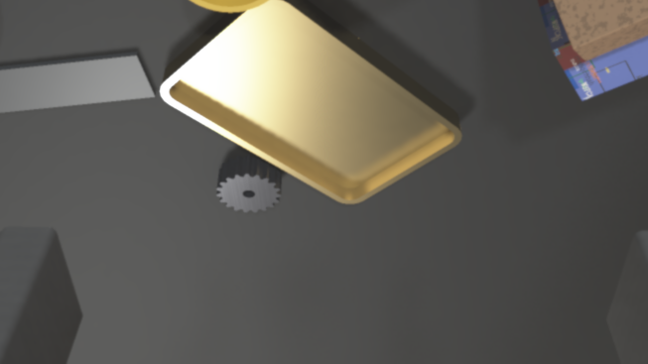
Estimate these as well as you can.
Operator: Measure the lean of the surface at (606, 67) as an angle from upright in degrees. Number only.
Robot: 90
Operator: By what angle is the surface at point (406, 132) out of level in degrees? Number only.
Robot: 0
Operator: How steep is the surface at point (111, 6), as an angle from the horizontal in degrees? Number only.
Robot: 0
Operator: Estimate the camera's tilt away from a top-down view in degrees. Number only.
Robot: 52
